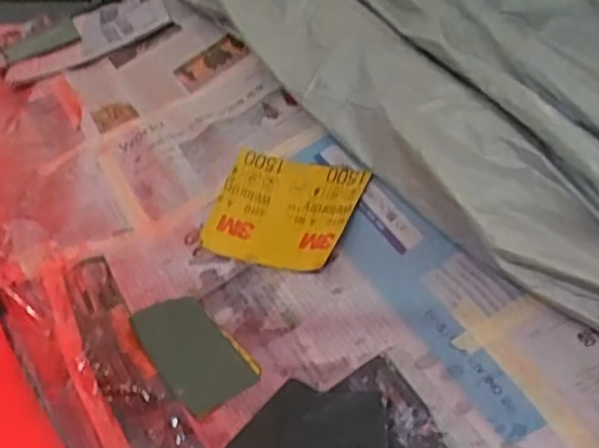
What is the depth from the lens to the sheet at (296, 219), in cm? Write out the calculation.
Edges: (201, 245), (370, 174)
Physical size across the line of sight ≈ 17.7 cm
Apparent size = sqrt((370 - 201)^2 + (245 - 174)^2) = 183 px
Focal length ≈ 710 px
Depth = focal length * physical size / apparent size = 710 * 17.7 / 183 = 68.7 cm
